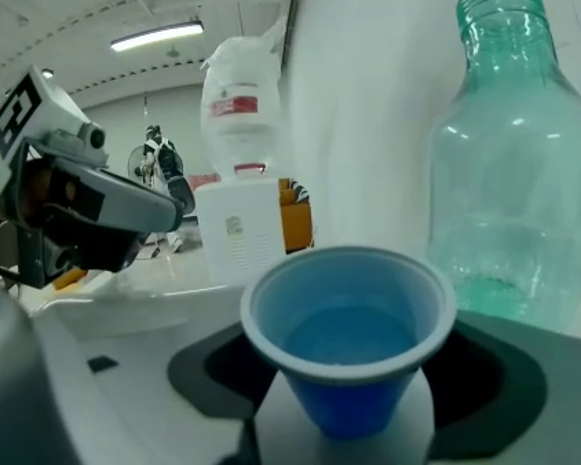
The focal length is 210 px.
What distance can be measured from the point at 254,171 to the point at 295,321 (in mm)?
656

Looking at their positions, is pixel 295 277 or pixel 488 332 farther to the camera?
pixel 295 277

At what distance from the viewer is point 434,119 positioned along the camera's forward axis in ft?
0.838

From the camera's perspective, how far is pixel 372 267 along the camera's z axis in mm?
104

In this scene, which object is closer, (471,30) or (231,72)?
(471,30)

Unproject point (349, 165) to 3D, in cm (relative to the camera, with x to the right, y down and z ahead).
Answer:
(20.9, -24.6, 71.5)

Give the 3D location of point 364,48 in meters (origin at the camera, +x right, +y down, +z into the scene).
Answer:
(0.183, -0.529, 0.434)

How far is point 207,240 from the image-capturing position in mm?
711

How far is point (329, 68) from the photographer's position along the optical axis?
771 mm

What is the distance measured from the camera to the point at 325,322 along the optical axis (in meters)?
0.120

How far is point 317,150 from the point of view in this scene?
1.225 metres

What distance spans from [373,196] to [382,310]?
1.646ft

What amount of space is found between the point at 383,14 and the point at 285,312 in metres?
0.627

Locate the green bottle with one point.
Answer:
(518,171)

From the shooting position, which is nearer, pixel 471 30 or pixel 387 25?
pixel 471 30

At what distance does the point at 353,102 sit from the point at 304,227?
129.2cm

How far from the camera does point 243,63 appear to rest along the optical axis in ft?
1.865

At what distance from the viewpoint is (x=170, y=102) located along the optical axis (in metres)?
3.326

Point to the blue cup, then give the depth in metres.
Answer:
(347, 329), 0.117 metres
